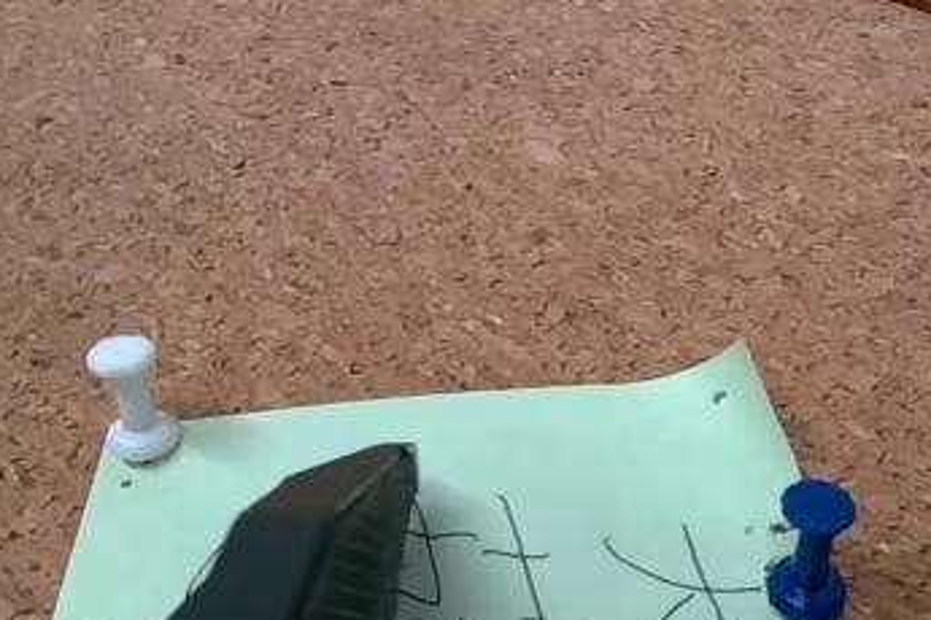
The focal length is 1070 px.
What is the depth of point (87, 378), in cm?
12.3
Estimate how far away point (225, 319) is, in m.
0.128
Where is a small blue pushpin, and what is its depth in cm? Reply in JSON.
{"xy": [805, 589], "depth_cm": 9.9}
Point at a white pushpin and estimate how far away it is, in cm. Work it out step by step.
Location: (122, 359)
Endpoints: (120, 337), (150, 460)
Span in the image = sqrt((150 - 120)**2 + (460 - 337)**2) = 127 px
True span ~ 1.4 cm
Depth = focal length * true span / span in the image = 1070 * 1.4 / 127 = 11.8 cm
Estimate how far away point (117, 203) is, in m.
0.142
